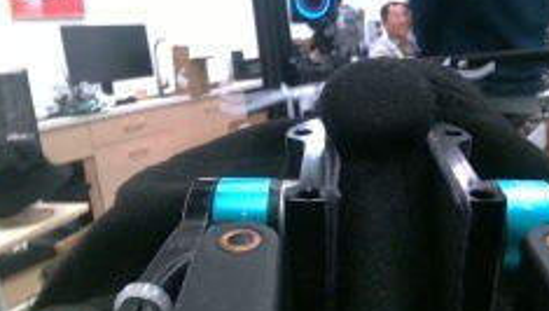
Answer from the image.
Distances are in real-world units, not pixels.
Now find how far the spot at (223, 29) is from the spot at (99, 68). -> They're about 1.277m apart.
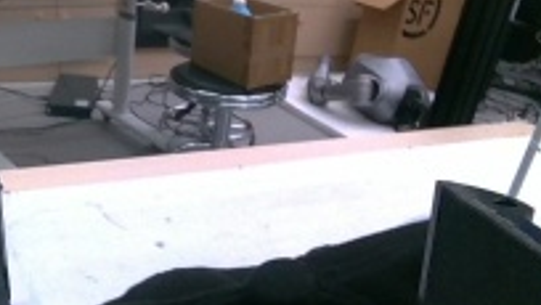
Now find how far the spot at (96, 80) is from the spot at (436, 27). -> They're about 1.858m apart.
